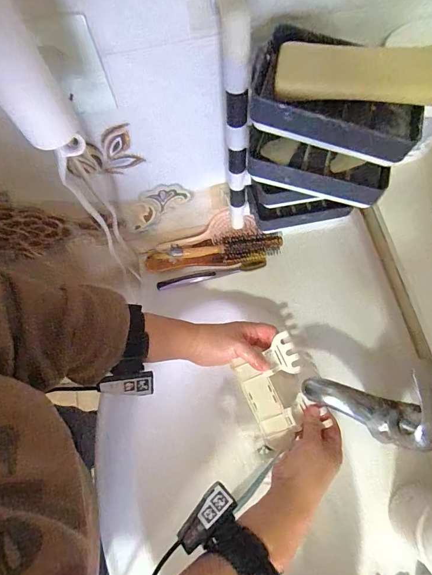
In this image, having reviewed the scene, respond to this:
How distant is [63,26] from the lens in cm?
24.6

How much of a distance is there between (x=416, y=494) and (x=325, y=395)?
0.165 metres

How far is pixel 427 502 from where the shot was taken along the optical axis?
38.4cm

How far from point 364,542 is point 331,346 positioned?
0.836ft

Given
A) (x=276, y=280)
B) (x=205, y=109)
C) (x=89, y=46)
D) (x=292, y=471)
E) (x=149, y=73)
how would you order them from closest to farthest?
(x=89, y=46) < (x=149, y=73) < (x=205, y=109) < (x=292, y=471) < (x=276, y=280)

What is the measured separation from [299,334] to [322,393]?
0.136m

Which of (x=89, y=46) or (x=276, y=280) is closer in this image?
(x=89, y=46)

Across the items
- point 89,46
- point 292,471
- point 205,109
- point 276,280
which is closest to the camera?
point 89,46

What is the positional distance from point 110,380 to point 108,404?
178 millimetres

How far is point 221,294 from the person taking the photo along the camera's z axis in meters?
0.554

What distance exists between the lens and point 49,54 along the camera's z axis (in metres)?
0.256

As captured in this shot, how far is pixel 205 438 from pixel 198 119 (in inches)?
18.75

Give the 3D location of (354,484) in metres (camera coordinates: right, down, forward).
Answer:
(0.203, 0.288, 0.503)

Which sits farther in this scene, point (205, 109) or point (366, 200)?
point (205, 109)

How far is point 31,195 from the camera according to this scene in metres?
0.409

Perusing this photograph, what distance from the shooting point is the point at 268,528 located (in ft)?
1.139

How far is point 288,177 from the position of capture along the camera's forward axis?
11.90 inches

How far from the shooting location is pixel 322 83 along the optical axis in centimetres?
24.3

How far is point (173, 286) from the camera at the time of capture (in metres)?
0.556

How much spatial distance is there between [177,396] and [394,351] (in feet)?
1.123

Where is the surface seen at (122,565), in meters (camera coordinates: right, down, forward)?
(-0.121, 0.359, 0.445)

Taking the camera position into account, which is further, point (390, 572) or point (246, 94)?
point (390, 572)

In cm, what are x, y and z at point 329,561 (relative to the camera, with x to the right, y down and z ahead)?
(15.4, 37.1, 46.3)
